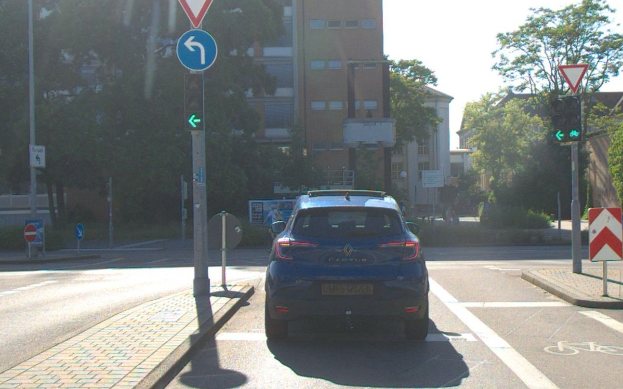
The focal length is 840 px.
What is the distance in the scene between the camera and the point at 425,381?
699 cm

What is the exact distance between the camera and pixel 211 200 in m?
62.0

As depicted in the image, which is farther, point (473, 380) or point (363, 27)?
point (363, 27)

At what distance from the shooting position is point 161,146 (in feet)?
170

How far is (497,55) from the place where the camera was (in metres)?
67.8

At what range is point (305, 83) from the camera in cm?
7846

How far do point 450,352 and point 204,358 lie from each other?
2.43m

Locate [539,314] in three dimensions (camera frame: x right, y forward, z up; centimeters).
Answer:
(332, 1210, -168)

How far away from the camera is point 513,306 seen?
11.9 meters

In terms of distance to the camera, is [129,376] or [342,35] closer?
[129,376]

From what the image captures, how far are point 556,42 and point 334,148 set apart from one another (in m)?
23.0

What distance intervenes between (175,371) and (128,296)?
7.01m

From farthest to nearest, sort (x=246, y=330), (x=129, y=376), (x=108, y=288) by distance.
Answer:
(x=108, y=288) → (x=246, y=330) → (x=129, y=376)

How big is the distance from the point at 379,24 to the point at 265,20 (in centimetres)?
2605

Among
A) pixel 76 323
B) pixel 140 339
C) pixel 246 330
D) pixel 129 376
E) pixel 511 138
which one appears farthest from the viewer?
pixel 511 138

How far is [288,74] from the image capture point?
78.6 meters

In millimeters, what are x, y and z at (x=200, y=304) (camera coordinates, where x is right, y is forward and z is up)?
(-1469, 11273, -1392)

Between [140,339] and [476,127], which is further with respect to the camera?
[476,127]

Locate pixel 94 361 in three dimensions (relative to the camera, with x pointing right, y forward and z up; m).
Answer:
(-1.84, 7.27, -1.35)

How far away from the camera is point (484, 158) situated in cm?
7757

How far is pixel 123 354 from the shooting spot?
7.59 metres

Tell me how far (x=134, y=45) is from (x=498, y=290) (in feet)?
132

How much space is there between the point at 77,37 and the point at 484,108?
133 feet
